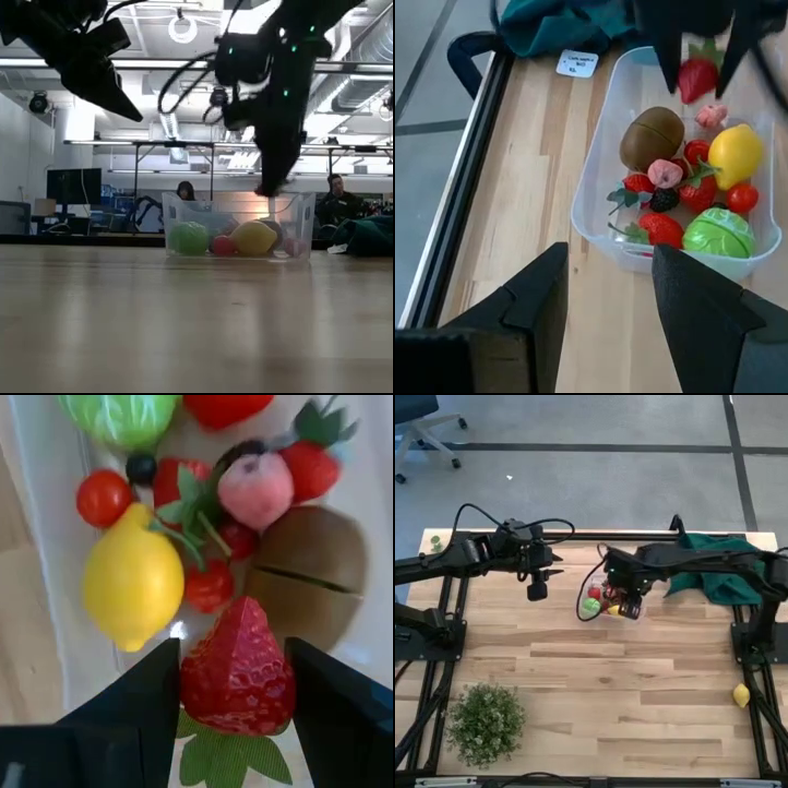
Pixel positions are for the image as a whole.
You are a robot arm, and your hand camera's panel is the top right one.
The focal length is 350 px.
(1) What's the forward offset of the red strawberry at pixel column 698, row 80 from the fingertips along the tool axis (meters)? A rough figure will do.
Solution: About 0.17 meters.
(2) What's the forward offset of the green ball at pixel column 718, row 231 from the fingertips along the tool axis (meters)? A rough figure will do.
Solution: About 0.12 meters.
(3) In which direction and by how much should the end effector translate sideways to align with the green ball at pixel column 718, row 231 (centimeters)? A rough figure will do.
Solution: It's 8 centimeters to the right.
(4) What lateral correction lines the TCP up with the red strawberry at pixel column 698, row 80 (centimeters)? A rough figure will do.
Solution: Maybe 7 centimeters to the right.
